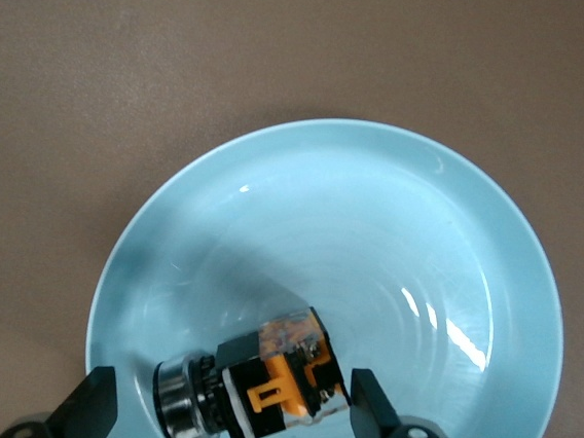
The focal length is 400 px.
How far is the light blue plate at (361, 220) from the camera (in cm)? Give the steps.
Real size: about 17.8 cm
Edges: (87, 340), (547, 262)
Apparent size = sqrt((547 - 87)^2 + (340 - 262)^2) = 467 px
Distance = focal length * real size / apparent size = 400 * 17.8 / 467 = 15.2 cm
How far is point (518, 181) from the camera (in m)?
0.172
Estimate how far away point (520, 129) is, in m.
0.169
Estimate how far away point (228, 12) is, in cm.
15.9
